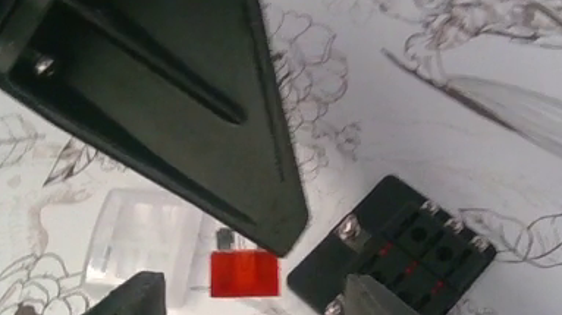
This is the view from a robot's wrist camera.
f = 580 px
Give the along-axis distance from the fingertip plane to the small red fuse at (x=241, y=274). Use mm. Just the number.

5

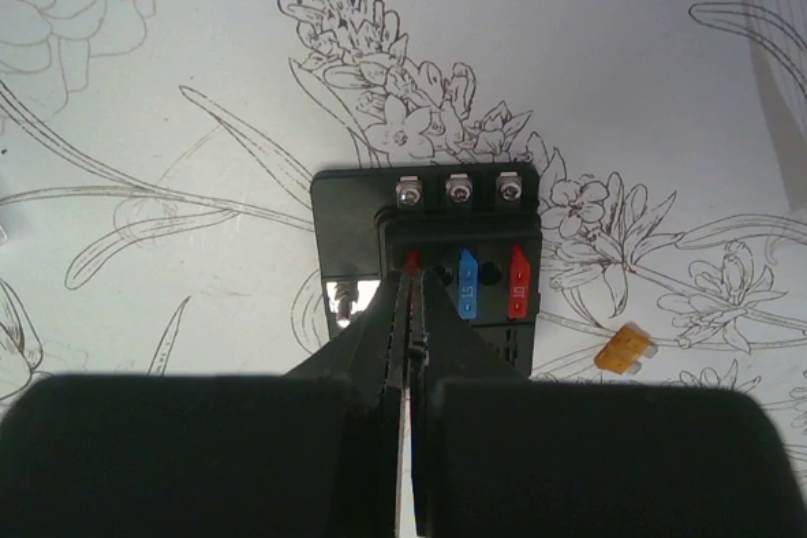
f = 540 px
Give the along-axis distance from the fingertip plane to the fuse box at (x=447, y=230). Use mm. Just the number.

19

